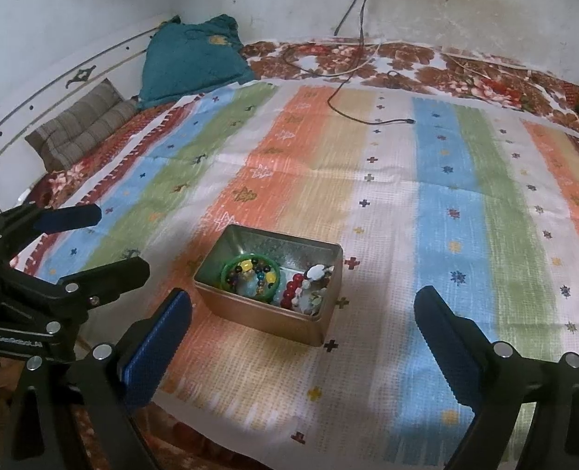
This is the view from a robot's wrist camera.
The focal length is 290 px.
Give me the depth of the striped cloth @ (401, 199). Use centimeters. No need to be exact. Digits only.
41
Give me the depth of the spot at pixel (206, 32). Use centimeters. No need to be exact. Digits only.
94
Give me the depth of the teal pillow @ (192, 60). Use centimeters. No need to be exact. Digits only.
83
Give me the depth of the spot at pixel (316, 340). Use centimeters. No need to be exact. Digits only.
28
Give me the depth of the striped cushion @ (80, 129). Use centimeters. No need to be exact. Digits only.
67
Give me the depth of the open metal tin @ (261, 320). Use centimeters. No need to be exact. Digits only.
28
